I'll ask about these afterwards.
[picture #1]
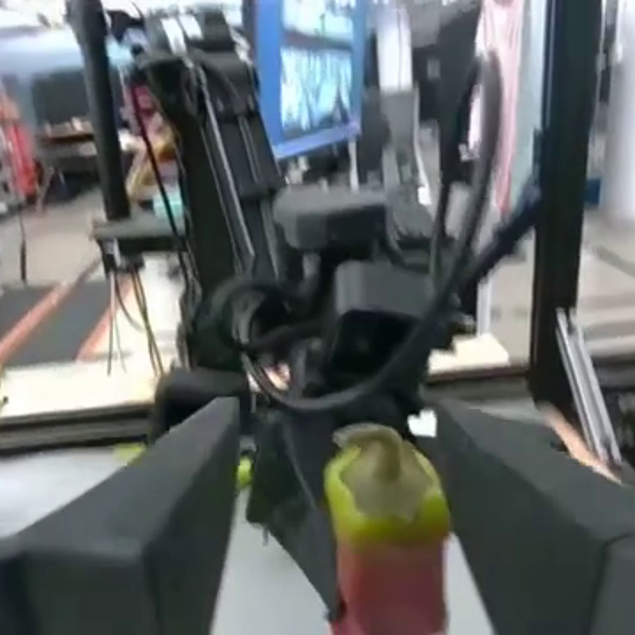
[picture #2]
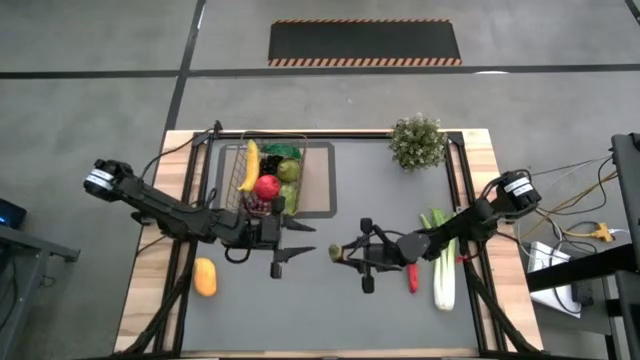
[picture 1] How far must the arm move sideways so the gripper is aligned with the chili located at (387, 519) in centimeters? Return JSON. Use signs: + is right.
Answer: {"right_cm": 1.7}
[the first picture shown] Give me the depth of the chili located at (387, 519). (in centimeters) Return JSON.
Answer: {"result_cm": 15.8}
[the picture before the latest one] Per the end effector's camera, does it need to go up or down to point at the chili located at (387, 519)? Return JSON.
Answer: {"result": "down"}
